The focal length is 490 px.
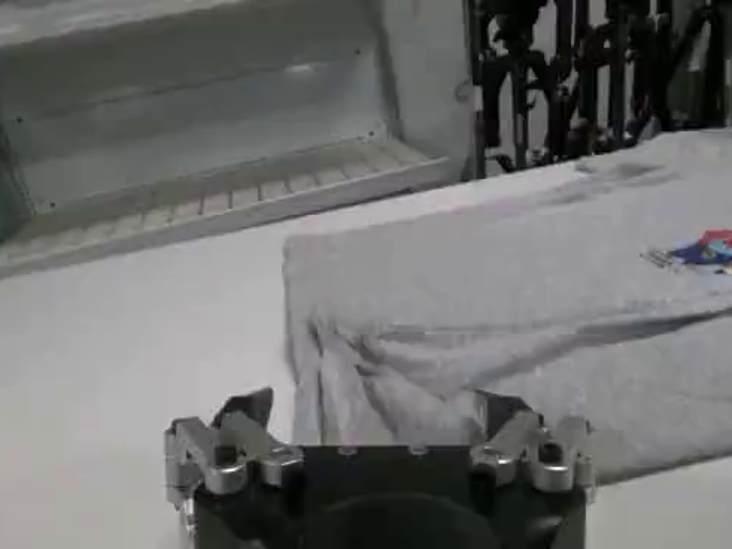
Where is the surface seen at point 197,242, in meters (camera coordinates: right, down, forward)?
(-0.195, -0.037, 0.560)

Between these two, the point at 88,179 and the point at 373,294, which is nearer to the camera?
the point at 373,294

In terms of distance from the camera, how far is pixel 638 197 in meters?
0.473

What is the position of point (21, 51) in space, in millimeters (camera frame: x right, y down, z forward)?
(-734, -475, 1012)

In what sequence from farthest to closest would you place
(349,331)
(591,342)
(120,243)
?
(120,243) → (349,331) → (591,342)

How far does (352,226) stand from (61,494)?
35.9 centimetres

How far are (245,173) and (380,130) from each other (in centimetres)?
37.0

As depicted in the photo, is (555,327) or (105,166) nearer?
(555,327)

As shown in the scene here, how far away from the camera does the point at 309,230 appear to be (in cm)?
53.6

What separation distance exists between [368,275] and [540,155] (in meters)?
0.810

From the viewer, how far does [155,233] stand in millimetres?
874

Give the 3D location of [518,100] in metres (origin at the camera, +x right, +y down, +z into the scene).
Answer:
(0.320, -0.366, 1.055)

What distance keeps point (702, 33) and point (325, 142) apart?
3.126 feet

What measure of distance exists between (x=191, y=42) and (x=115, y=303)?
879mm

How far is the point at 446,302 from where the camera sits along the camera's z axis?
35.4 centimetres

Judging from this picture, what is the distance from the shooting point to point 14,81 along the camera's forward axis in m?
1.033

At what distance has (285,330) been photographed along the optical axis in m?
0.351

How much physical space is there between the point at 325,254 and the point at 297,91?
85.4 cm

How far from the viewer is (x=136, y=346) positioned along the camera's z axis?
0.360 m

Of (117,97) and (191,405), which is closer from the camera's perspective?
(191,405)

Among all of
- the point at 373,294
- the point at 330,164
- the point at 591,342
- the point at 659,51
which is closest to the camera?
the point at 591,342

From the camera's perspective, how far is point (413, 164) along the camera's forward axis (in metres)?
0.954

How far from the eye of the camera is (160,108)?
1.128 meters
